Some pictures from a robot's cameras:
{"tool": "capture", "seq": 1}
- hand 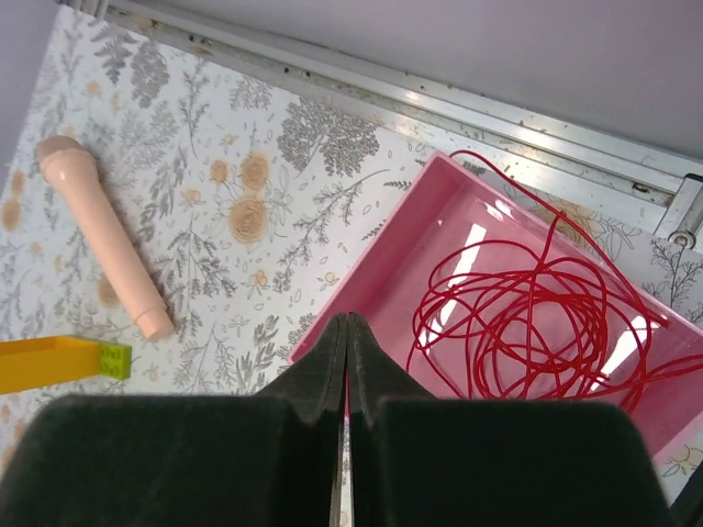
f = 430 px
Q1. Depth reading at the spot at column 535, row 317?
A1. 0.266 metres.

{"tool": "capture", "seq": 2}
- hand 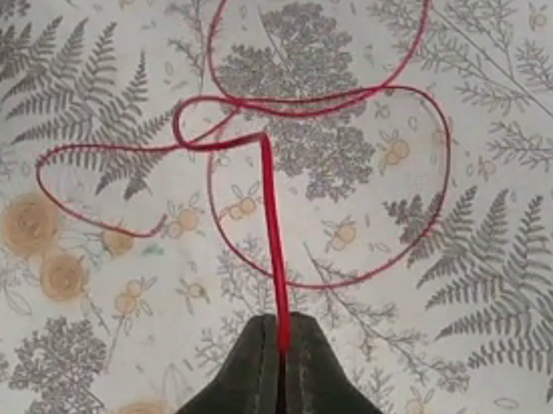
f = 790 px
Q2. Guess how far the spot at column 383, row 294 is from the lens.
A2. 0.446 metres.

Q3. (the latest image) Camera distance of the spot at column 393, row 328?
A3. 0.440 metres.

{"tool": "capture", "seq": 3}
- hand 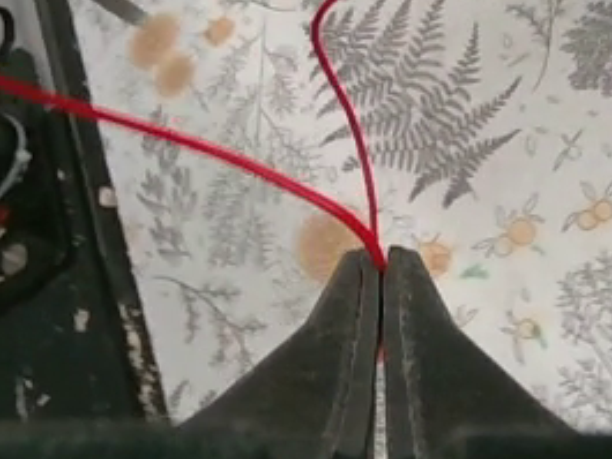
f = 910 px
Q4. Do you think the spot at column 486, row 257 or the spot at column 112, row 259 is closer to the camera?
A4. The spot at column 486, row 257.

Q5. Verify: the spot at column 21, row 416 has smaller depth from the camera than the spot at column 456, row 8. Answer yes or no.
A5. No.

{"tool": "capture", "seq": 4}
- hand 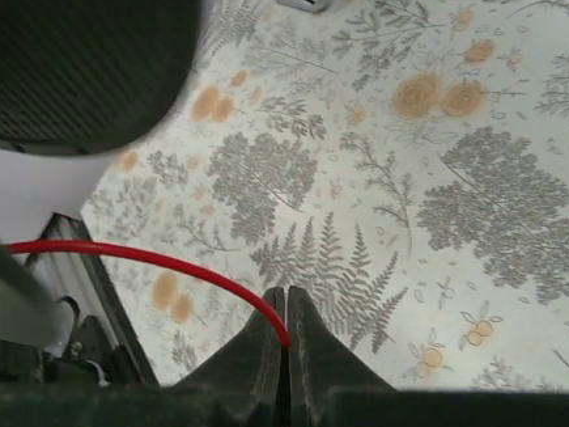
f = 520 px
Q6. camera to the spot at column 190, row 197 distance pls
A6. 0.550 metres.

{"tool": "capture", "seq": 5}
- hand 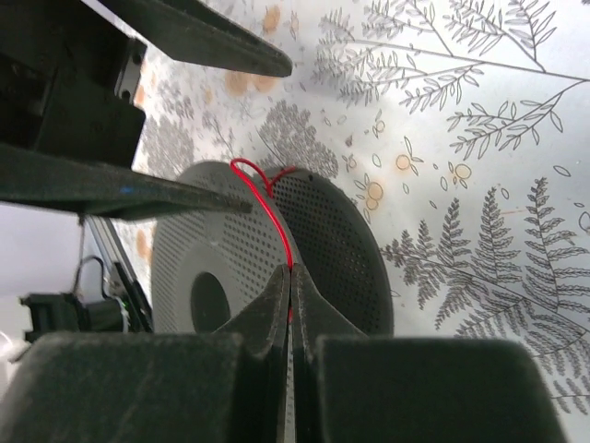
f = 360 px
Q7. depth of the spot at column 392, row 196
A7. 0.207 metres.

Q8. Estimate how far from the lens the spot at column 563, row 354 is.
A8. 0.150 metres.

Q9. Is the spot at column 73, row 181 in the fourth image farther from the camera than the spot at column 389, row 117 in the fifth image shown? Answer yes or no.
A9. Yes.

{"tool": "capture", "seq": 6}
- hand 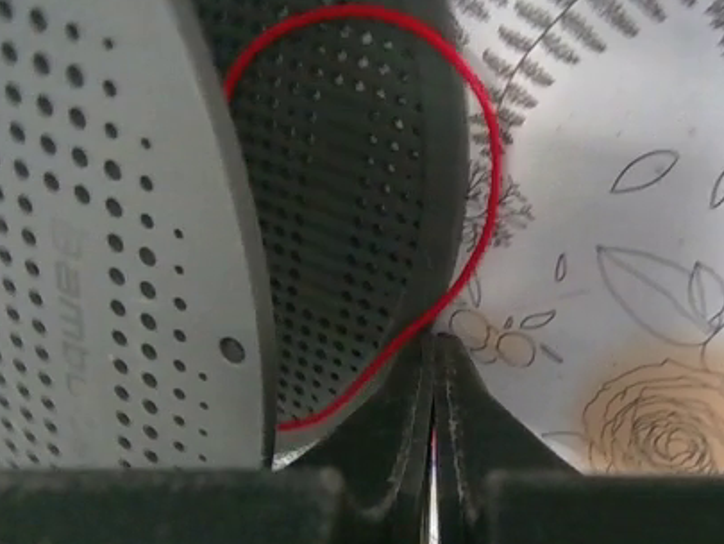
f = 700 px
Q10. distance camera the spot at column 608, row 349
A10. 0.132 metres.

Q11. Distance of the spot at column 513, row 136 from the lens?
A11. 0.124 metres.

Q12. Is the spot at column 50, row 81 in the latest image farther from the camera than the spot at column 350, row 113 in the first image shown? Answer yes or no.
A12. No.

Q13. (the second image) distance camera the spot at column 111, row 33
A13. 0.513 metres.

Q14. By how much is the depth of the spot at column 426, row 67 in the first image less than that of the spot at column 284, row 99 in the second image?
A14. 0.177 metres.

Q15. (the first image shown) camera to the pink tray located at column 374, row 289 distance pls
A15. 0.294 metres.

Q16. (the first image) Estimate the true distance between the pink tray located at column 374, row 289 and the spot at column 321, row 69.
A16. 0.198 metres.

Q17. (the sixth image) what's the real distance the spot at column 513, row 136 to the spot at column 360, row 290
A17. 0.047 metres.

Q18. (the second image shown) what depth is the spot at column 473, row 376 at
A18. 0.427 metres.

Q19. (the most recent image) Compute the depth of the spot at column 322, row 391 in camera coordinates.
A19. 0.168 metres.

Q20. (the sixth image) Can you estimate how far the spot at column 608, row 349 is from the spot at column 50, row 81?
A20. 0.103 metres.

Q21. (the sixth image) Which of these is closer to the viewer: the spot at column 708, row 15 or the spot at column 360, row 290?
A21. The spot at column 708, row 15.

